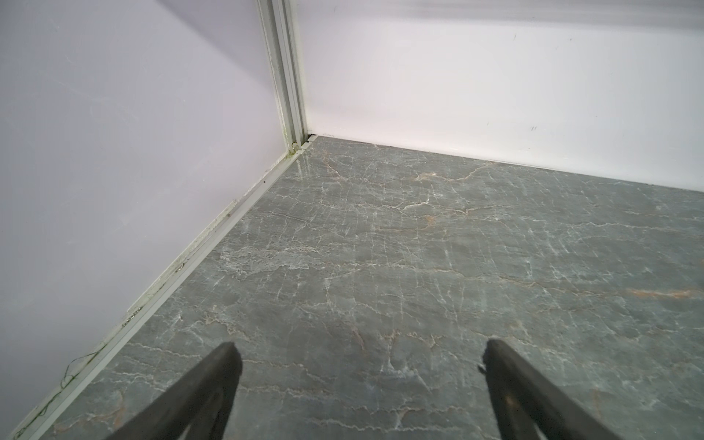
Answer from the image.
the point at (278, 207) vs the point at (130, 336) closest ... The point at (130, 336).
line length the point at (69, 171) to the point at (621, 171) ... 25 inches.
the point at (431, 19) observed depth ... 13 inches.
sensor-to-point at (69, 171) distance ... 8 inches.
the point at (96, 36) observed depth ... 8 inches.
